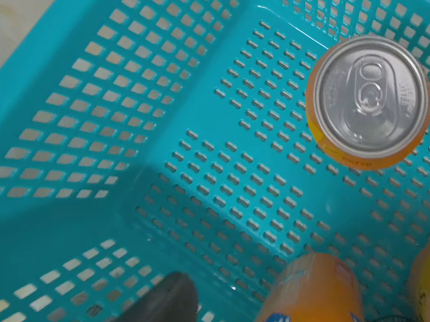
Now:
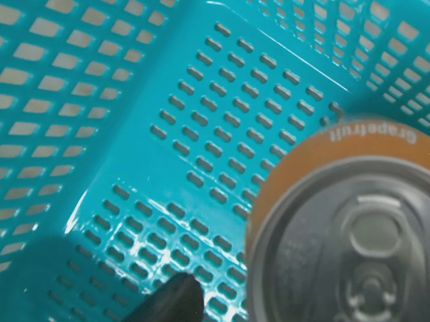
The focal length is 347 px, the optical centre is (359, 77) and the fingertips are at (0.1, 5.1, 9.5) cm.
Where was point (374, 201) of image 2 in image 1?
[370, 58]
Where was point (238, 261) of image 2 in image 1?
[273, 181]
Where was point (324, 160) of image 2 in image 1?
[346, 45]
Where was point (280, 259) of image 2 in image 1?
[327, 87]
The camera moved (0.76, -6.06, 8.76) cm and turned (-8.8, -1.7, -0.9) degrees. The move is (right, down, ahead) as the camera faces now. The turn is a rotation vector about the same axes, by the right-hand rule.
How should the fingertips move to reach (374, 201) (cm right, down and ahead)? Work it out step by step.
In image 1: (370, 58)
Lens distortion: small
With the camera's turn undone = (370, 58) rotated by (8.8, 1.7, 0.9) degrees = (381, 4)
Shift in y = 4 - 201 = -197 px
Pixels from centre = 4 - 77 = -73 px
Depth = (focal length * move down - pixels from centre * move ahead) / shift = (347 * (-6.06) - (-73) * 8.76) / (-197) = (-2102.82 - (-639.48)) / (-197) = -1463.34 / (-197) = 7.4 cm
Right of the camera = (x - centre x) * depth / focal length = (374 - 359) * 7.4 / 347 = 0.3 cm
Down from the camera = (y - centre y) * depth / focal length = (201 - 77) * 7.4 / 347 = 2.6 cm
From the fingertips = (right, down, depth) - fingertips = (0.3, 2.6, 7.4) - (0.1, 5.1, 9.5) = (0.2, -2.5, -2.1) cm
Between the fingers? no
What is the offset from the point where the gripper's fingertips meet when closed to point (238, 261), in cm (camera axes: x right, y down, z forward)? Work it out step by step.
In image 1: (273, 181)
Lens distortion: small
With the camera's turn undone = (273, 181) rotated by (8.8, 1.7, 0.9) degrees = (285, 123)
Shift in y = 123 - 261 = -138 px
Pixels from centre = 123 - 77 = 46 px
Depth = (focal length * move down - pixels from centre * move ahead) / shift = (347 * (-6.06) - 46 * 8.76) / (-138) = (-2102.82 - 402.96) / (-138) = -2505.78 / (-138) = 18.2 cm
Right of the camera ≈ -6.3 cm
Down from the camera ≈ 8.9 cm
From the fingertips = (right, down, depth) - fingertips = (-6.3, 8.9, 18.2) - (0.1, 5.1, 9.5) = (-6.4, 3.8, 8.7) cm
Between the fingers? no
